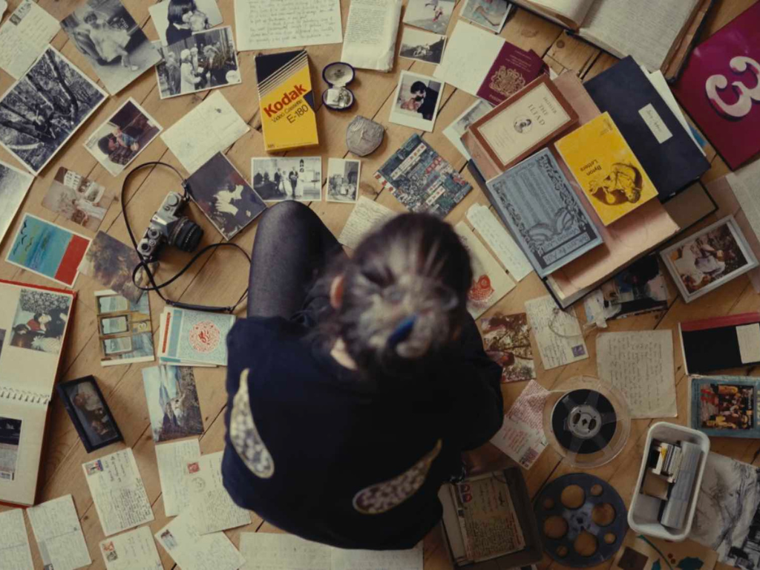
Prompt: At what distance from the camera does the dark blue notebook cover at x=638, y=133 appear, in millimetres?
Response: 1647 mm

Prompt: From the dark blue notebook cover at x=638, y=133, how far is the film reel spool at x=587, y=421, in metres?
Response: 0.529 m

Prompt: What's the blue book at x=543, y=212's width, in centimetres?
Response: 13.1 cm

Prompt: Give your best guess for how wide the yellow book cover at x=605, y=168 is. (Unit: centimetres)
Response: 10.7 cm

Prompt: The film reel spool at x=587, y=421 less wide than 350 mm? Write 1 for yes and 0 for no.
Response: 1

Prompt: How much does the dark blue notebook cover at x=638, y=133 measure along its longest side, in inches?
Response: 9.7 in

